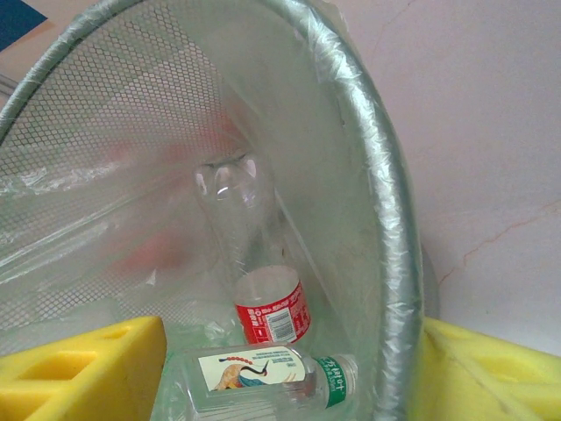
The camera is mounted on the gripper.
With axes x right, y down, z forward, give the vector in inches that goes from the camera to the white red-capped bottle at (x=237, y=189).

-1.3, -0.7, 10.5

